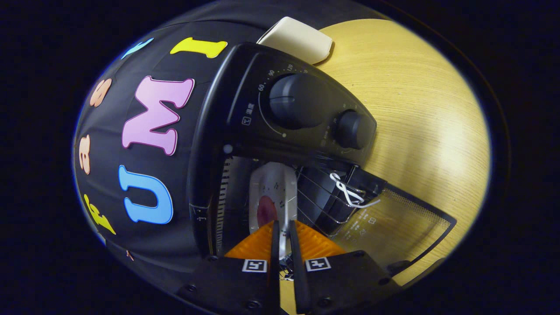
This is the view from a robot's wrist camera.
[request] The point at (398, 177) — depth?
[reply] approx. 13.6 centimeters
[request] how far the point at (379, 112) from the point at (178, 223)
[reply] approx. 90.1 centimeters
[request] What is the depth separation between the point at (397, 221) and the point at (174, 187), the farther of the two?
[reply] approx. 38.5 centimeters
[request] Please give distance of the point at (398, 177) from the point at (174, 187).
[reply] approx. 75.1 centimeters
[request] camera to the point at (379, 112) distance pls
[reply] approx. 16.5 centimeters
